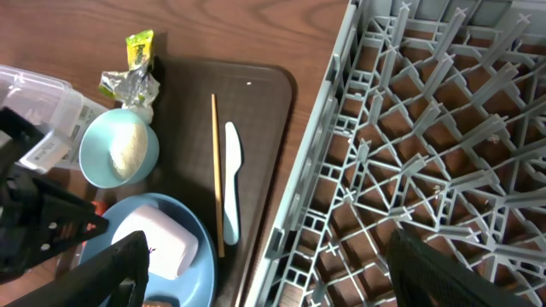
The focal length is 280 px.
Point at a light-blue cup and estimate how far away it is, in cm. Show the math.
Pixel: (95, 160)
Endpoints: (80, 148), (158, 148)
Size in the image = 158 − 80 = 78 px
Physical size ≈ 12.1 cm
Distance from the camera = focal length × physical size / size in the image = 280 × 12.1 / 78 = 43.4 cm
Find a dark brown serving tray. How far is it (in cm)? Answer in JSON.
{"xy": [251, 88], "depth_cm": 42.5}
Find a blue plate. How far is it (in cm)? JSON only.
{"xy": [190, 290], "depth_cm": 37.0}
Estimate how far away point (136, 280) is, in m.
0.094
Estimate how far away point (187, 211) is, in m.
0.355
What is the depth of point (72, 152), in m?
0.427
